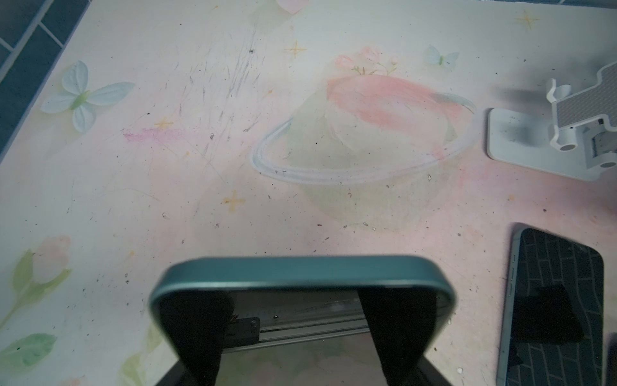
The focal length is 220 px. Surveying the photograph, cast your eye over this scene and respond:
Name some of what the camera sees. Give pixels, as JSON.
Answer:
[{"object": "phone", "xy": [300, 270]}]

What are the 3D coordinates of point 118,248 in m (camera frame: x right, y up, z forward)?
(-0.200, -0.054, 0.215)

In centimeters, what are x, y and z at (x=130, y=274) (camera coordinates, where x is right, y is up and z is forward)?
(-18.0, -7.6, 20.6)

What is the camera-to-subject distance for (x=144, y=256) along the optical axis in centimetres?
21.3

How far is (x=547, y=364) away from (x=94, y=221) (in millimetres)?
448

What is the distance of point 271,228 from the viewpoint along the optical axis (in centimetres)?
22.4

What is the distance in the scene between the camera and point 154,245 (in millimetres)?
217

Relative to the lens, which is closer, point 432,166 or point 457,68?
point 432,166

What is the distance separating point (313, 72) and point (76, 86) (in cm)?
32.1

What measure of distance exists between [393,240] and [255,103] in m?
0.225

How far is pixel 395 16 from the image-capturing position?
34.4 cm

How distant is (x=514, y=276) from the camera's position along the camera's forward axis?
0.203m

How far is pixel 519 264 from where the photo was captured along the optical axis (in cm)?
20.6

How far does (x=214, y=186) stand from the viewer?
24.2 centimetres

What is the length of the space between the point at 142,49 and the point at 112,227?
248 mm

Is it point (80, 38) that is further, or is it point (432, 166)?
point (80, 38)

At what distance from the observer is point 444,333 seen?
0.191 m

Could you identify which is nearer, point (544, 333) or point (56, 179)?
point (544, 333)
